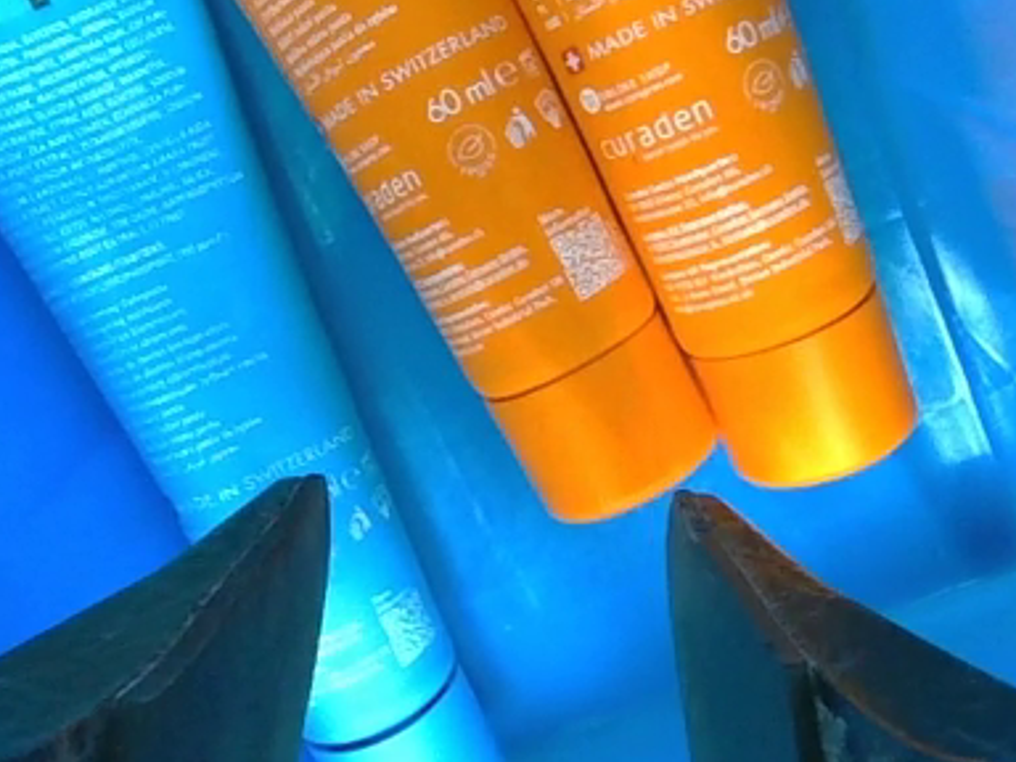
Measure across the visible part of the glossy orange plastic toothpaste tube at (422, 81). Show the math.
Actual span ≈ 3.0 cm
Edges: (330, 140), (520, 21)
Span in pixels = √((520 − 330)² + (140 − 21)²) = 224 px
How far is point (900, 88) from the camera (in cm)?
16.4
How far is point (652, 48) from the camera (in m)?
0.14
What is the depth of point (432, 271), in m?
0.16
